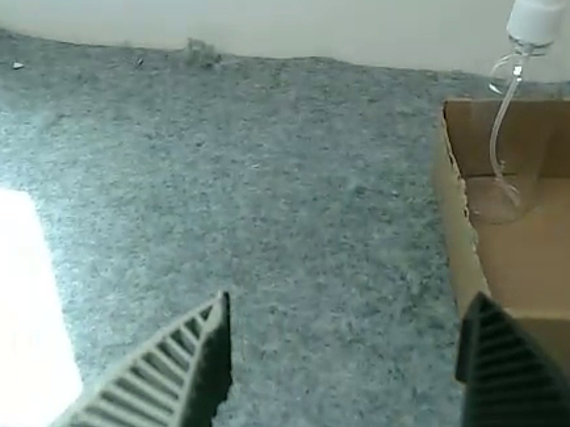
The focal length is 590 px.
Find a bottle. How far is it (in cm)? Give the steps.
Position in the image: (511, 134)
Endpoints: (491, 72), (560, 89)
Apparent span = √((560 - 491)² + (89 - 72)²) = 71 px
Real span ≈ 4.2 cm
Depth = focal length · real span / apparent span = 590 · 4.2 / 71 = 34.9 cm
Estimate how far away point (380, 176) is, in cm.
44.6
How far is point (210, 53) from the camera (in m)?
0.640
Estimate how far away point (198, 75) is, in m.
0.569
